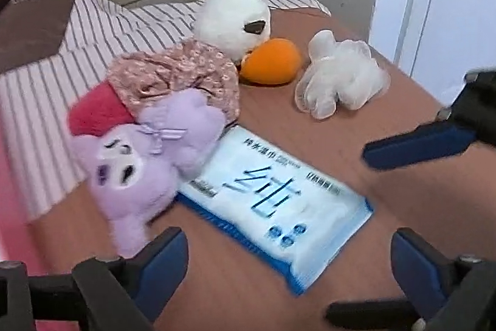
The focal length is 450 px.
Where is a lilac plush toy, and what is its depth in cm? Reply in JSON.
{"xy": [136, 164], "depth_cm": 27.7}
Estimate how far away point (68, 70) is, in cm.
40.8
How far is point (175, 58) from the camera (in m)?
0.369
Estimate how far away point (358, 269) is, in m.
0.278
